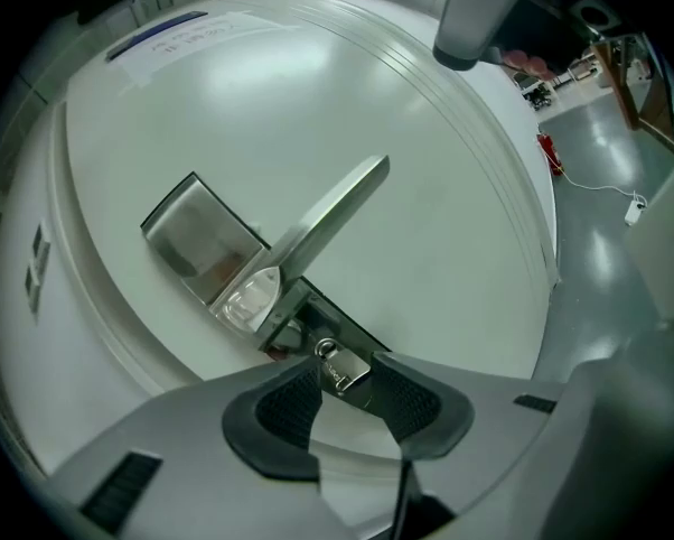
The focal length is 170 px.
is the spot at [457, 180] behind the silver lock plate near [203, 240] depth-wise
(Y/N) Y
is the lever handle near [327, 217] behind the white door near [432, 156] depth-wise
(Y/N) N
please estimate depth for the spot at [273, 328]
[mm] Its depth is about 119 millimetres.
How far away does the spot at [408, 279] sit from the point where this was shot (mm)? Roughly 180 millimetres.
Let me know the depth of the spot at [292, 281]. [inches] Roughly 3.3 inches from the viewpoint.
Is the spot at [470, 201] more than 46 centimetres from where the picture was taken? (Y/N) N
